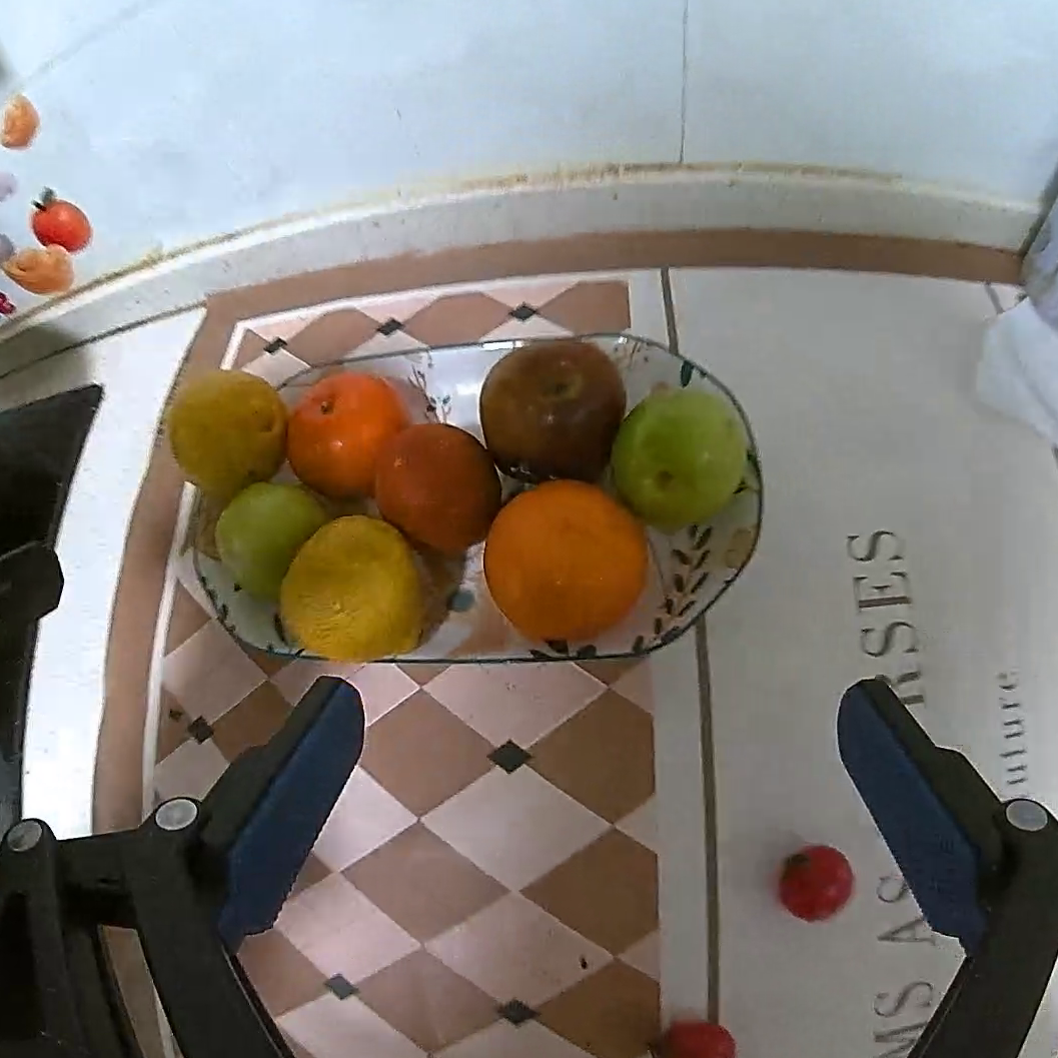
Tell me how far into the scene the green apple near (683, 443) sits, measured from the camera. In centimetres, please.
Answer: 23.0 centimetres
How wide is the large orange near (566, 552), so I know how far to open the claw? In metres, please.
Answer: 0.061 metres
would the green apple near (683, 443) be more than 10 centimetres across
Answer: nope
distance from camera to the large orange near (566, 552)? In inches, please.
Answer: 8.7 inches
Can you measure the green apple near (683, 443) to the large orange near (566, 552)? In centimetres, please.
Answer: 6.0 centimetres
